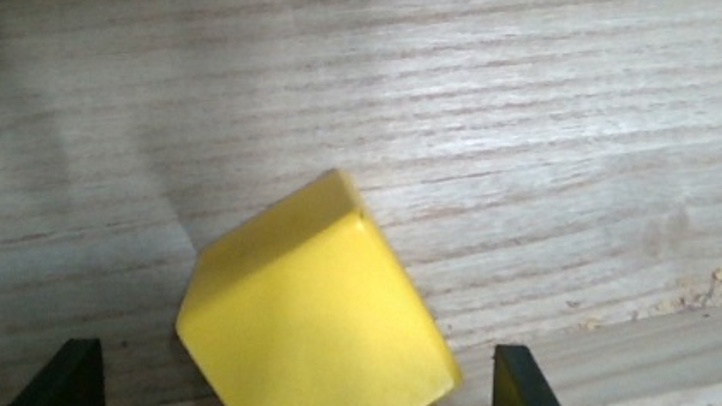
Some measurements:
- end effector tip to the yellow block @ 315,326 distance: 2.3 cm
